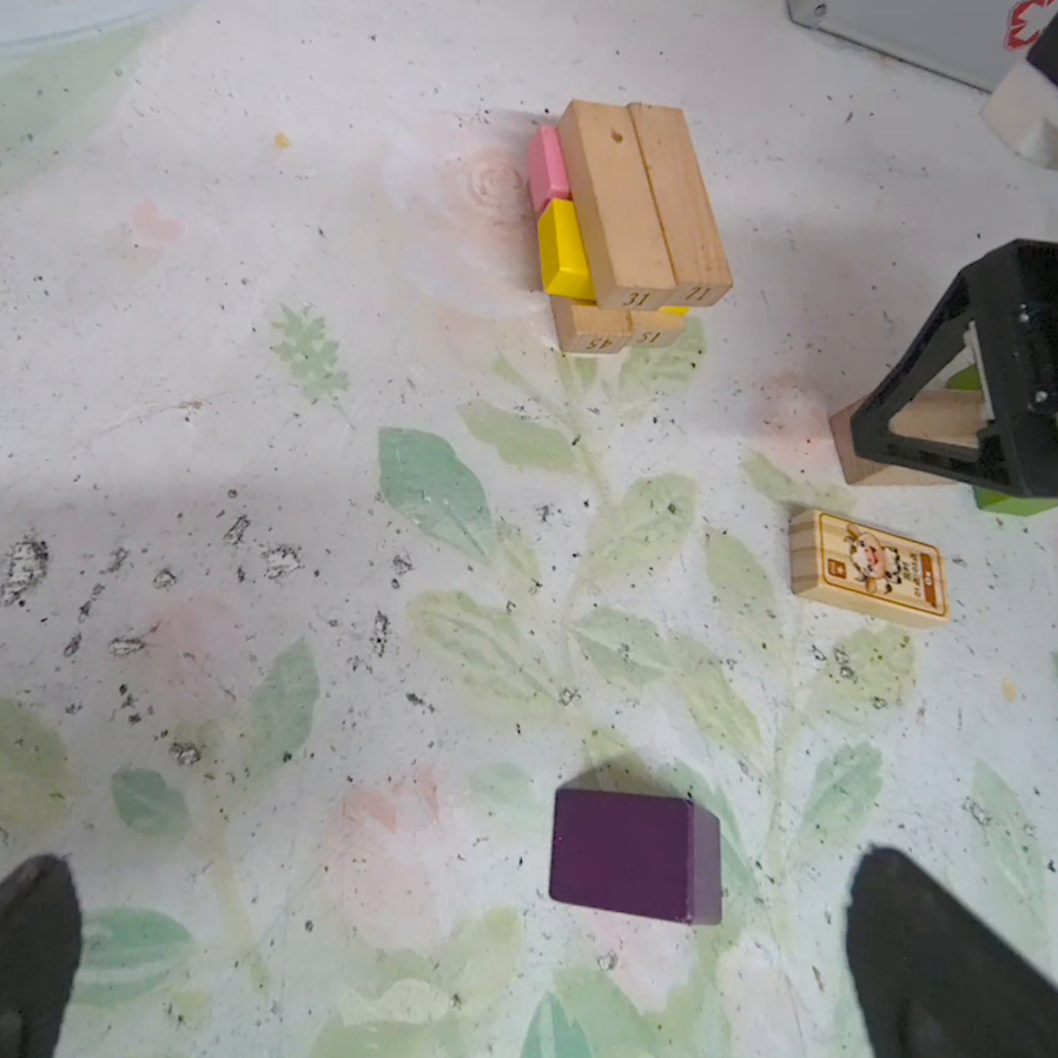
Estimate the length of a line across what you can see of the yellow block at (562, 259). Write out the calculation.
True span ≈ 3.4 cm
Opposite edges: (550, 202), (571, 298)
Span in pixels = √((571 - 550)² + (298 - 202)²) = 98 px
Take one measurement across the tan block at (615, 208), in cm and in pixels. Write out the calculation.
True span ≈ 7.7 cm
Opposite edges: (589, 102), (641, 309)
Span in pixels = √((641 - 589)² + (309 - 102)²) = 213 px
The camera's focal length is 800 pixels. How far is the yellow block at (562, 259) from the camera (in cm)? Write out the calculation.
Distance = focal length · true span / span in pixels = 800 · 3.4 / 98 = 27.8 cm
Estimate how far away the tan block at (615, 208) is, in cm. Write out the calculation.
Distance = focal length · true span / span in pixels = 800 · 7.7 / 213 = 28.9 cm
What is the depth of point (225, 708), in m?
0.224
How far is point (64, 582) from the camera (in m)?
0.223
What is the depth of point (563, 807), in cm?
24.3
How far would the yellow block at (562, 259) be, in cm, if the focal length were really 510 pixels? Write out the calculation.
Distance = focal length · true span / span in pixels = 510 · 3.4 / 98 = 17.7 cm
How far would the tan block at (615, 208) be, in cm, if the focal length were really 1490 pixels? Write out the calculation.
Distance = focal length · true span / span in pixels = 1490 · 7.7 / 213 = 53.9 cm
